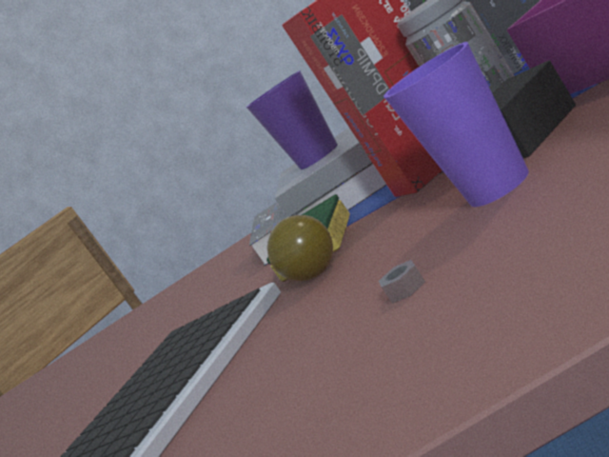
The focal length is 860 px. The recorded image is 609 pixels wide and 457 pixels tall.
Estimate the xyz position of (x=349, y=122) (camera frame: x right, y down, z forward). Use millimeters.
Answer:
(41, -96, 778)

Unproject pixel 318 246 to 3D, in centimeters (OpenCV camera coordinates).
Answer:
(1.1, 1.4, 70.2)

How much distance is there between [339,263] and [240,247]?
0.359 metres

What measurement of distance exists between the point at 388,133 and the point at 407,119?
0.146 metres

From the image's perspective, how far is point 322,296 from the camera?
2.193 ft

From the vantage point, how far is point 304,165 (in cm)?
91.8

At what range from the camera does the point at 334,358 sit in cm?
53.6

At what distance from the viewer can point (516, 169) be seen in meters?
0.612

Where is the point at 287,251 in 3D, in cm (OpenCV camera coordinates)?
(-1.3, 1.9, 70.0)

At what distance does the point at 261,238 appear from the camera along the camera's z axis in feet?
2.875

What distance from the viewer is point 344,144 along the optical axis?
2.963ft

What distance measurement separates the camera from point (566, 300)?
41.4 cm

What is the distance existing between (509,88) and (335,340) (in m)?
0.270

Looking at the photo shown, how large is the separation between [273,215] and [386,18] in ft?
0.889

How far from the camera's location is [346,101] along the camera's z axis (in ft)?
2.491

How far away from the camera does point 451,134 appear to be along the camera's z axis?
59.9 centimetres

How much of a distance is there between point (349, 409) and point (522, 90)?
327 mm
